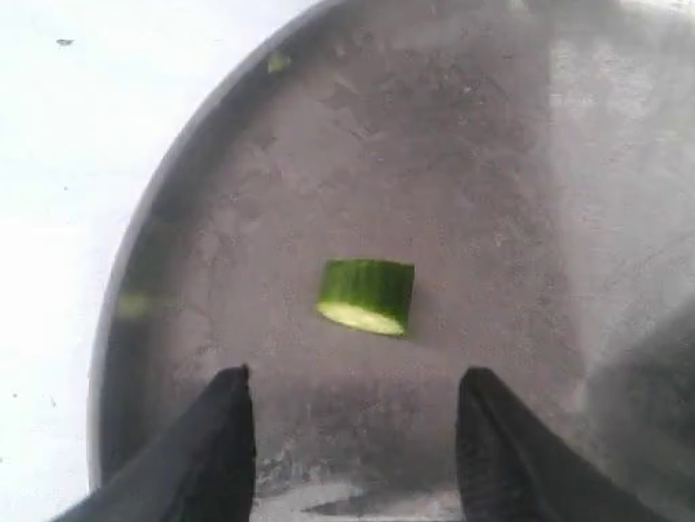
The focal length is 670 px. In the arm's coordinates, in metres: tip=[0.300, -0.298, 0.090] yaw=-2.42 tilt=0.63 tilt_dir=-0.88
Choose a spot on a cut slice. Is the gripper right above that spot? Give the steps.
Cut slice: pixel (365, 295)
Going straight down, the gripper lands at: (349, 419)
Error right in the image ≈ 0.003 m
Error up in the image ≈ 0.026 m
Image right, in the arm's axes = (cos(yaw), sin(yaw)) = (cos(-2.42), sin(-2.42)) = (-0.751, -0.661)
Image up, in the arm's axes = (-sin(yaw), cos(yaw)) = (0.661, -0.751)
Move = error right * image right + error up * image up = 0.003 * (-0.751, -0.661) + 0.026 * (0.661, -0.751) = (0.015, -0.022) m
New position = tip + move = (0.300, -0.298) + (0.015, -0.022) = (0.315, -0.320) m
Length of the move = sqrt(0.015^2 + (-0.022)^2) = 0.027 m
Lined up (within 0.02 m)? 0.027 >= 0.02, so no
